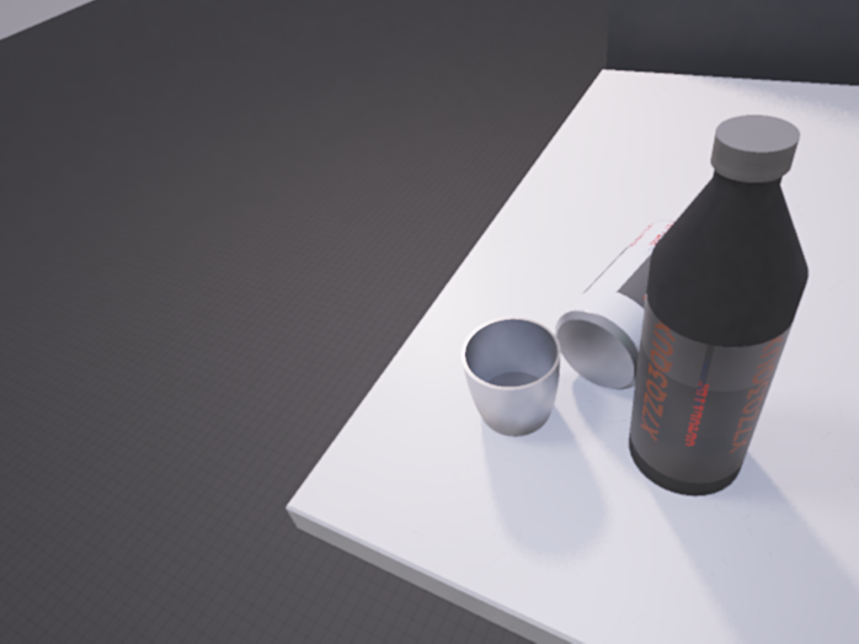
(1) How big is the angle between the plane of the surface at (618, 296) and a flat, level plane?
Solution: 2 degrees.
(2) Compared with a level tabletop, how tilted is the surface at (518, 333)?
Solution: 88 degrees.
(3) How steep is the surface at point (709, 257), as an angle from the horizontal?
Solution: 64 degrees.
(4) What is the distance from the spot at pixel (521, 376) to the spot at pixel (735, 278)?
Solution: 20cm.
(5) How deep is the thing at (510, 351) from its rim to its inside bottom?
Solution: 5cm.
